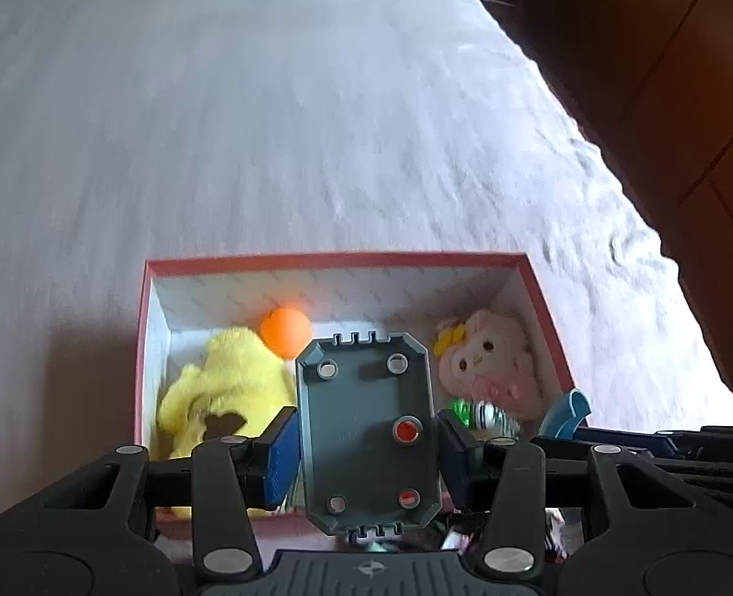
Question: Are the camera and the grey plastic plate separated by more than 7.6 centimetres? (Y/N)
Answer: Y

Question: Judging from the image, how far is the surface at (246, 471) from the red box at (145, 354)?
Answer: 20.2 centimetres

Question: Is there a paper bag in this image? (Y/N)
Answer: N

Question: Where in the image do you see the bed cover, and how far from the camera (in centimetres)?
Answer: (265, 124), 53.0 centimetres

